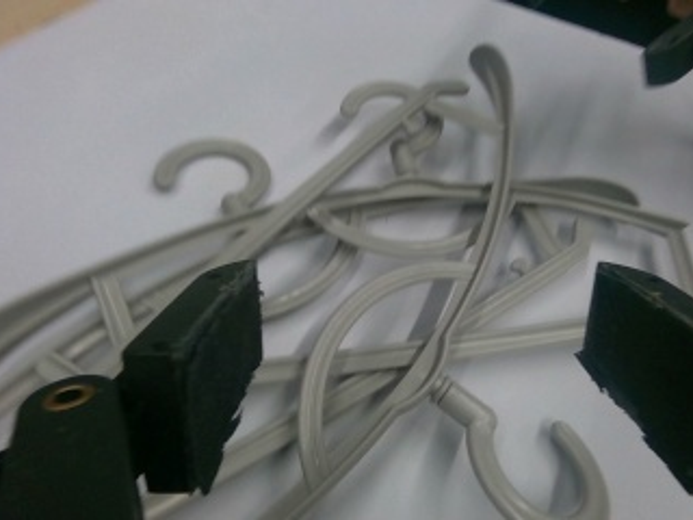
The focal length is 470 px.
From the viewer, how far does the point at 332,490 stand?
19.4 cm

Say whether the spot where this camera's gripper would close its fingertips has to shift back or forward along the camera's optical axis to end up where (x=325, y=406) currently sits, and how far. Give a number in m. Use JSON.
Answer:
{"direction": "forward", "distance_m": 0.098}

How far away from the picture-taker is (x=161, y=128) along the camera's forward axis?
0.31 m

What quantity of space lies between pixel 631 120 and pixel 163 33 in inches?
14.78

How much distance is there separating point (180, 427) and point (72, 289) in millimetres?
195

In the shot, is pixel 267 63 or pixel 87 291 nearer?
pixel 87 291

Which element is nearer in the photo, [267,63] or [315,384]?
[315,384]

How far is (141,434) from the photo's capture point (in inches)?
2.74

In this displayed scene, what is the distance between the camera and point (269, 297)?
24.6 cm

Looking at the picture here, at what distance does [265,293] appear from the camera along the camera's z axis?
0.25m

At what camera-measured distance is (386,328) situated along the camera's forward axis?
239mm

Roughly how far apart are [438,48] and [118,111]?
0.25 m

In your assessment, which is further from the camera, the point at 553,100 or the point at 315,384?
the point at 553,100

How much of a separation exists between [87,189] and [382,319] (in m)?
0.18

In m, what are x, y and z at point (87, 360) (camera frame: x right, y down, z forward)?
(-0.111, 0.043, 0.211)

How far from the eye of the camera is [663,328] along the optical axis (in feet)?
0.24

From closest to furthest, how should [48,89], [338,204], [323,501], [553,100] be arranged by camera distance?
[323,501] → [338,204] → [48,89] → [553,100]

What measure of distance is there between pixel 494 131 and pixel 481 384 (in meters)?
0.17

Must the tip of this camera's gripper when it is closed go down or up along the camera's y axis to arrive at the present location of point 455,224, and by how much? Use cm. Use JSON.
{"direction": "up", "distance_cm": 3.0}

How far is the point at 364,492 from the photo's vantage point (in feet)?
0.64

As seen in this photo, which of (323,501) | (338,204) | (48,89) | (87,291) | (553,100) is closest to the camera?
(323,501)

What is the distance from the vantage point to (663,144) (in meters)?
0.34

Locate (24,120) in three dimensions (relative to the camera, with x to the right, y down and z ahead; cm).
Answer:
(-20.1, -8.8, 31.0)

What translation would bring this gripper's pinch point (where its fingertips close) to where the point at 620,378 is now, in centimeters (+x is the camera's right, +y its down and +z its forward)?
(3.2, 1.4, -2.9)

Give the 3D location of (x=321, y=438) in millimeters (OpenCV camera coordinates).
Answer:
(-10, 74, 196)

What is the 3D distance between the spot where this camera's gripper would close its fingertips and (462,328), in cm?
13.3

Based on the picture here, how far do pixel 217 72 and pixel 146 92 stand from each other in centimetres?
5.2
